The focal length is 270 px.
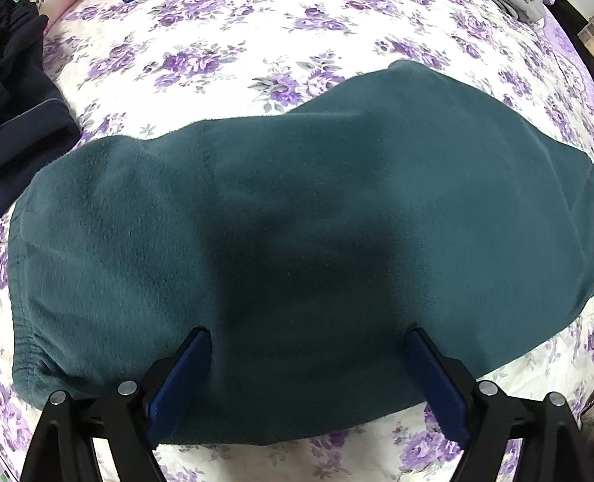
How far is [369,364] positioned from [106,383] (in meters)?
0.110

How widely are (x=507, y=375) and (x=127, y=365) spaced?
0.188 metres

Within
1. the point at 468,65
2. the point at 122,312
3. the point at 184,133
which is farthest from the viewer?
the point at 468,65

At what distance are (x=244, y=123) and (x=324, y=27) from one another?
0.128 m

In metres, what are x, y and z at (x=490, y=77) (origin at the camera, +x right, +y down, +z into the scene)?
(0.181, -0.162, 0.178)

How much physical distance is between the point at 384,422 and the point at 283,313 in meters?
0.071

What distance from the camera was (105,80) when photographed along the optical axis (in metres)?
0.136

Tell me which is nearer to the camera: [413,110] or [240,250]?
[240,250]

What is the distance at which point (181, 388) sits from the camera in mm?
75

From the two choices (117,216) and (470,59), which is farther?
(470,59)

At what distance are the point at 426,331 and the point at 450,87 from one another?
0.143 meters

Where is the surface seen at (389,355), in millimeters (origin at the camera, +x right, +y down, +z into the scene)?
(38, 47, 102)

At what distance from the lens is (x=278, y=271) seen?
10.3 centimetres

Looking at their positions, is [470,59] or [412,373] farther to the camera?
[470,59]

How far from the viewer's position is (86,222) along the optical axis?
0.262 feet

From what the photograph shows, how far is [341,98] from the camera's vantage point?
0.402 ft

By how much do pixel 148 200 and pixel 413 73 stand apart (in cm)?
15.3

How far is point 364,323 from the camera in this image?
10.2cm

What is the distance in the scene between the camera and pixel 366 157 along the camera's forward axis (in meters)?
0.115

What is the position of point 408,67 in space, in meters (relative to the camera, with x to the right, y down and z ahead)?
(0.065, -0.106, 0.131)

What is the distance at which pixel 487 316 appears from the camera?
0.107 m

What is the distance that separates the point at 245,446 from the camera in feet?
0.320

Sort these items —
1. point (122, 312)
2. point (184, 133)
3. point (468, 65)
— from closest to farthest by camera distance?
point (122, 312), point (184, 133), point (468, 65)
